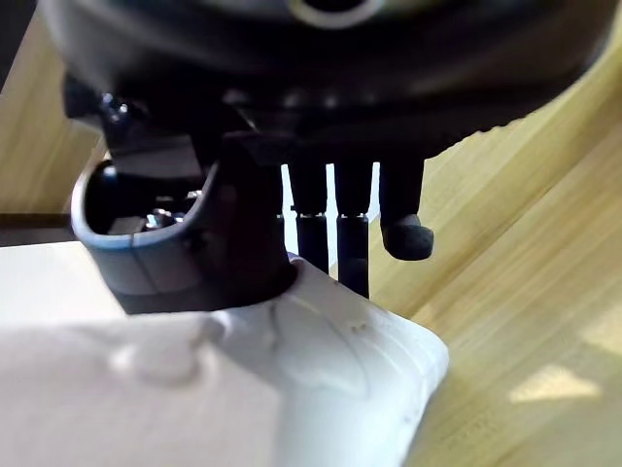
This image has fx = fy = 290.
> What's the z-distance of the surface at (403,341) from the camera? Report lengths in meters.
Somewhere near 0.089 meters.
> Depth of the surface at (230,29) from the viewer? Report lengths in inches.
I'd estimate 1.3 inches.
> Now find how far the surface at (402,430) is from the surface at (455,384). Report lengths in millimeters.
~99 millimeters
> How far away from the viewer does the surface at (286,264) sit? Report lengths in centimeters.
6.6 centimeters.
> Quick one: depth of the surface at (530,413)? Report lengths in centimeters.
13.2 centimeters or so.
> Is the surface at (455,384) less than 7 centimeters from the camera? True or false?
false
